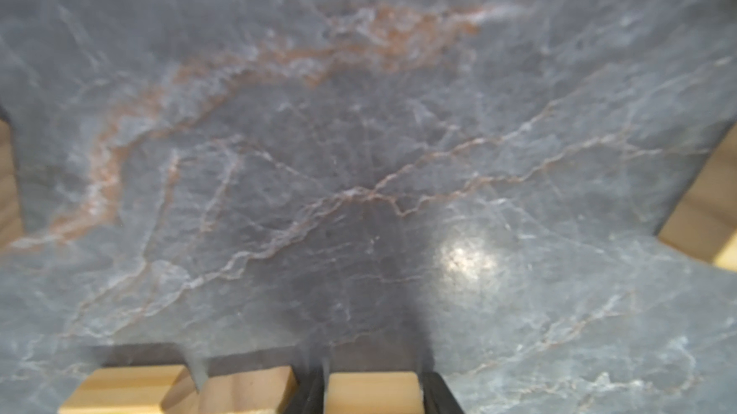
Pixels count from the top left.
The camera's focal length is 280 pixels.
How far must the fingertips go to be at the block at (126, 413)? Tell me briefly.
The distance from the fingertips to the block at (126, 413) is 7.1 cm.
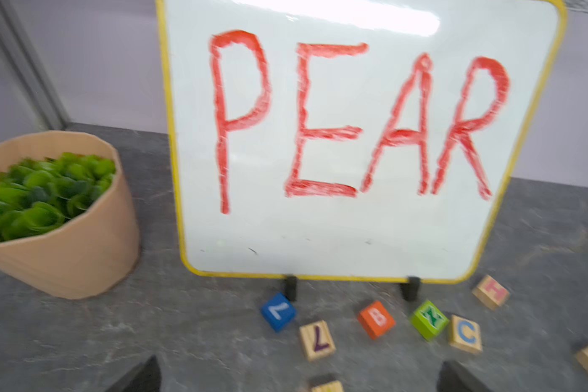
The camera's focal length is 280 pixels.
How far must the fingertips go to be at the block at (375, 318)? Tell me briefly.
The distance from the fingertips to the block at (375, 318) is 25.5 cm.
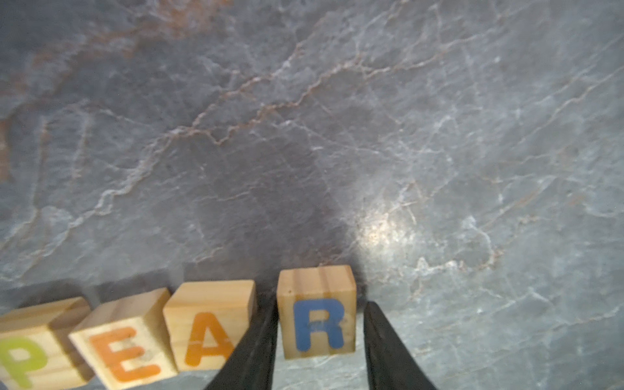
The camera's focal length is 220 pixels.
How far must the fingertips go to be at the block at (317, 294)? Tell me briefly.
The distance from the fingertips to the block at (317, 294) is 2.2 cm.
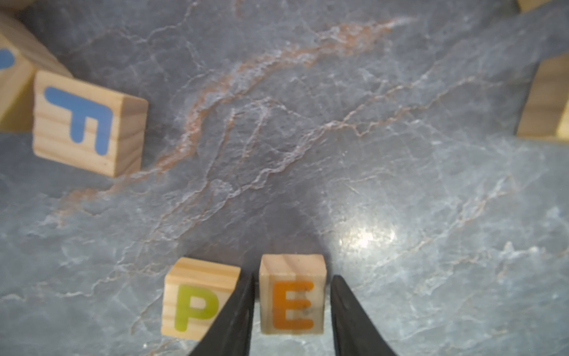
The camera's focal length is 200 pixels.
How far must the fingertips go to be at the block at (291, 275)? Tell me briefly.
The distance from the fingertips to the block at (291, 275) is 1.3 cm.
